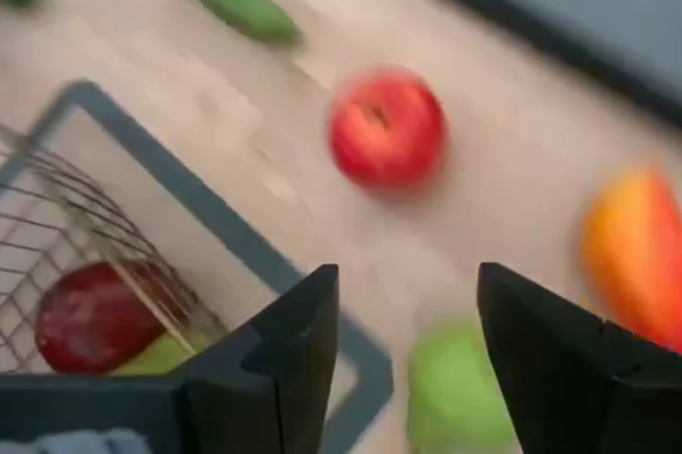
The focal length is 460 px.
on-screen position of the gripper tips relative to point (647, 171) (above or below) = Below.
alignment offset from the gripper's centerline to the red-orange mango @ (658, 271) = 14.6 cm right and 6.2 cm down.
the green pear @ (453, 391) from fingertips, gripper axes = 3.8 cm right, 12.5 cm down and 9.7 cm forward.
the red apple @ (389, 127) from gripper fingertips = 17.7 cm.
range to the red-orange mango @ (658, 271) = 23.9 cm.
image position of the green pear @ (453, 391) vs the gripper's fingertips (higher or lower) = Lower.
